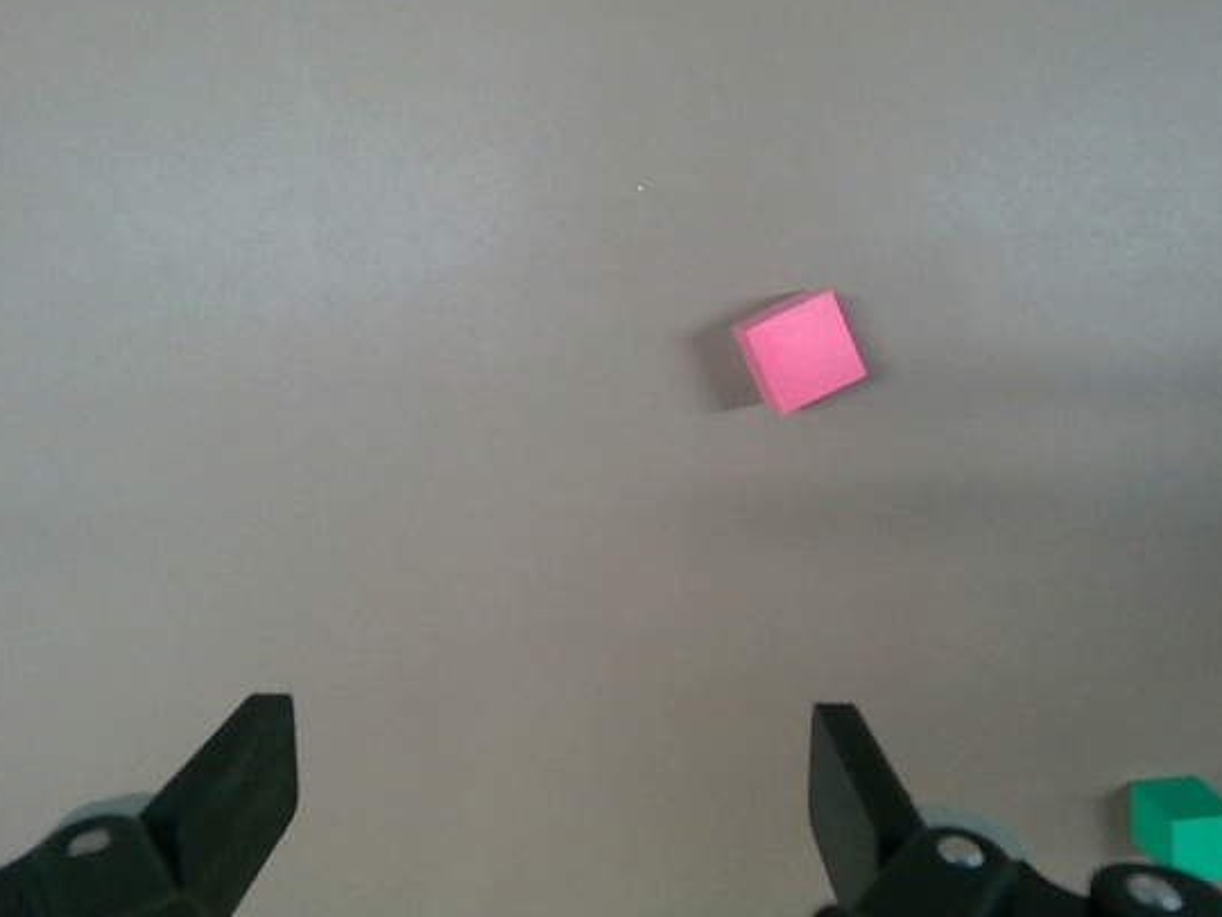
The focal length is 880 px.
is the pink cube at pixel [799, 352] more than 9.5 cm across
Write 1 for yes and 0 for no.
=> 0
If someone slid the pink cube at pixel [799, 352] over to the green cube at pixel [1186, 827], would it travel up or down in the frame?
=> down
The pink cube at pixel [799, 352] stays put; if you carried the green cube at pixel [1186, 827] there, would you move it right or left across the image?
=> left
